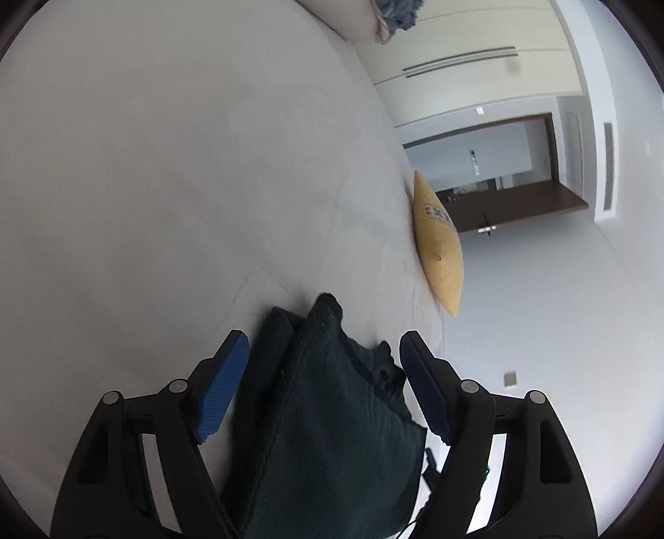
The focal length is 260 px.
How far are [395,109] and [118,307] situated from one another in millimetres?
2252

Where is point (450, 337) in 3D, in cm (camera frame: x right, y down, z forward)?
(105.3, 58.5, 191.7)

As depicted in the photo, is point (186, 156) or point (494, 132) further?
point (494, 132)

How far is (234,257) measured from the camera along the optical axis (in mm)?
167

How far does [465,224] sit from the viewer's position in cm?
223.9

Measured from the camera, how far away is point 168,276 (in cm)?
12.2

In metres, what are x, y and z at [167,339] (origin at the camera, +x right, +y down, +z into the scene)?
(-0.083, 0.038, 0.115)

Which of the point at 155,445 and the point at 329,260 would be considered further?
the point at 329,260

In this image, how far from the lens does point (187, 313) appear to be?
0.128m

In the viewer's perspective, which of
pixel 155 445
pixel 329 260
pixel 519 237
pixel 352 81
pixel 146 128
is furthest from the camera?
pixel 519 237

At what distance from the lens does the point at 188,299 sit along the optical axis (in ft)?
0.430

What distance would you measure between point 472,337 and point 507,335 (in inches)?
11.85

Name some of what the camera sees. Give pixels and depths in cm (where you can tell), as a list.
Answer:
- white bed sheet (166, 187): 12.6 cm
- dark-framed doorway (498, 166): 279.9 cm
- dark green garment (328, 419)

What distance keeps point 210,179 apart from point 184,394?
138 millimetres

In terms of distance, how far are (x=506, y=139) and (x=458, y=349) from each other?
276.4 cm

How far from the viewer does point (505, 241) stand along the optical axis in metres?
2.146

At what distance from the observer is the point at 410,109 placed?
1.752 meters

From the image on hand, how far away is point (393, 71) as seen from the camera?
5.065ft
